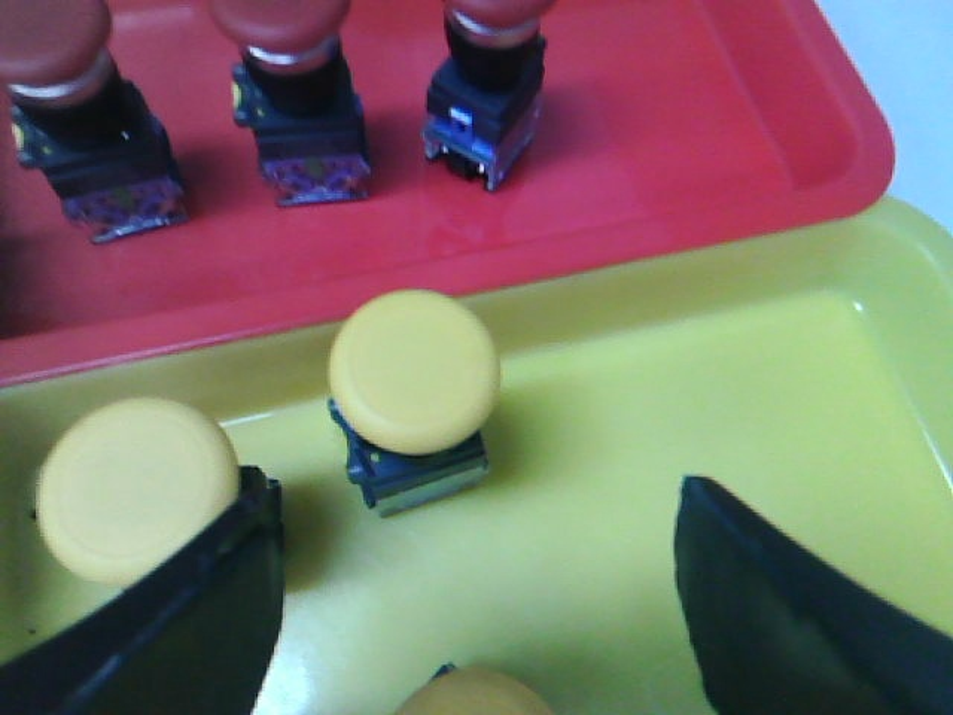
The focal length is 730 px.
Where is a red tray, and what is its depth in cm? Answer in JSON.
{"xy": [706, 122], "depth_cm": 30.1}
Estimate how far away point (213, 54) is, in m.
0.292
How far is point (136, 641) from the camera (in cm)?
7.4
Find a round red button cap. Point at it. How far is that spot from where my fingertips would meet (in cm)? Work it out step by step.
Where the fingertips would meet: pixel (490, 541), depth ≈ 11.7 cm
Round red button cap: pixel (276, 26), depth ≈ 19.9 cm
Forward = object depth − fingertip depth = 19.9 − 11.7 = 8.2 cm
Right of the fingertips ≈ -5.6 cm
Down from the fingertips ≈ -11.6 cm
Distance = √(forward² + right² + down²) = √(8.2² + (-5.6)² + (-11.6)²) = 15.3 cm
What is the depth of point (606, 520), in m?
0.229
